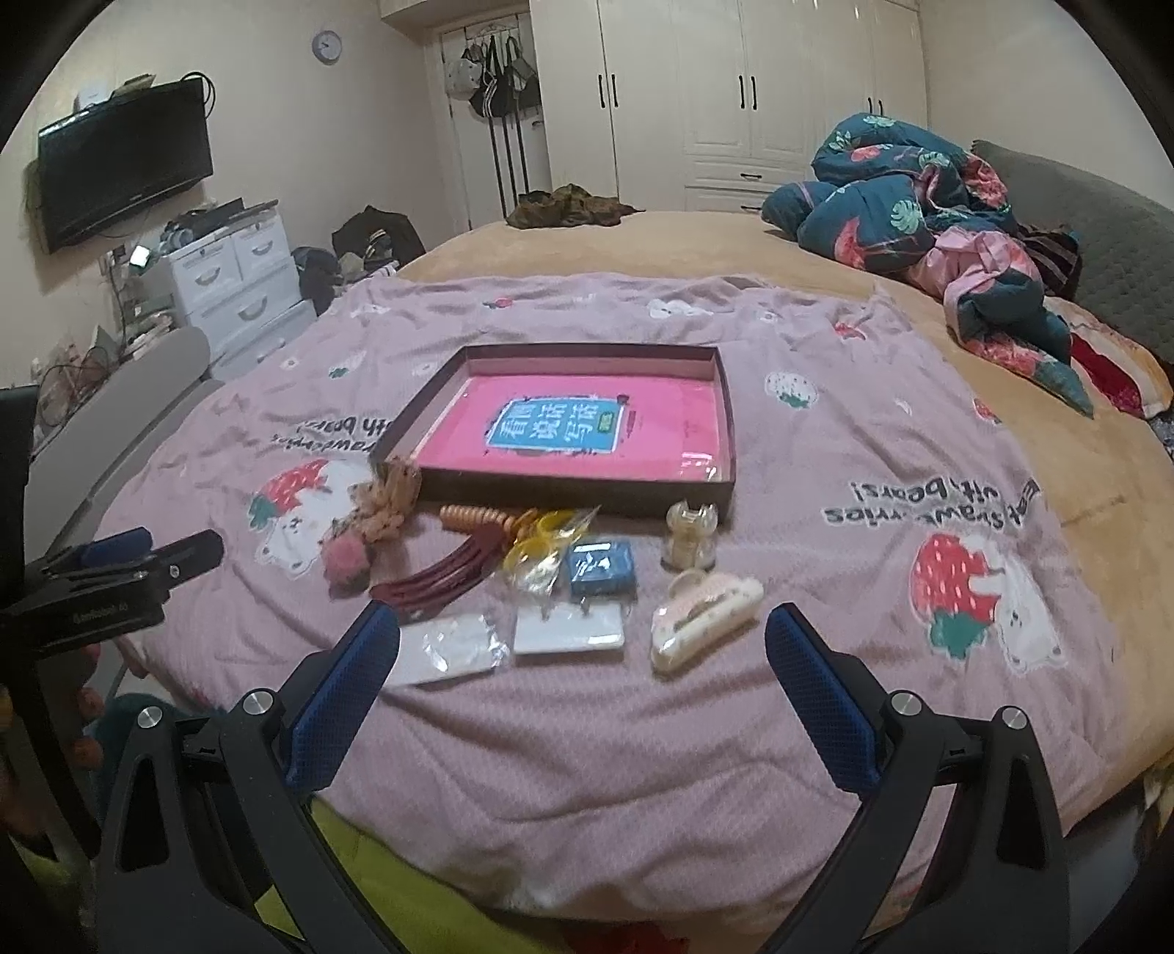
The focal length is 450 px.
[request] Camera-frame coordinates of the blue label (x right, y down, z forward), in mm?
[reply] [-46, -59, 441]
